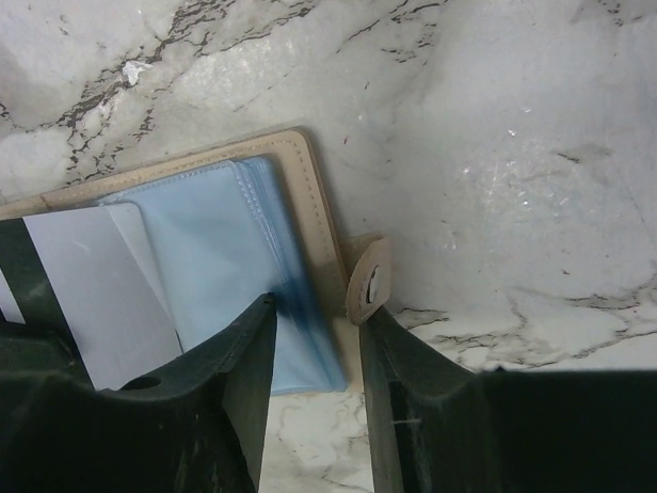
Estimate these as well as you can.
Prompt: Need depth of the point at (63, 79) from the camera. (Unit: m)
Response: 0.134 metres

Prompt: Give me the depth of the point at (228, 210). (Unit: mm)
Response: 137 millimetres

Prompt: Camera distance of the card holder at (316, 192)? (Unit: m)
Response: 0.134 metres

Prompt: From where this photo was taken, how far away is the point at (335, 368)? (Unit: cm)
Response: 15.9 centimetres

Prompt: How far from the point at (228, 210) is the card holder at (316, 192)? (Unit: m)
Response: 0.029 metres

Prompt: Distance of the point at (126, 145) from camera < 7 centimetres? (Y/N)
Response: N

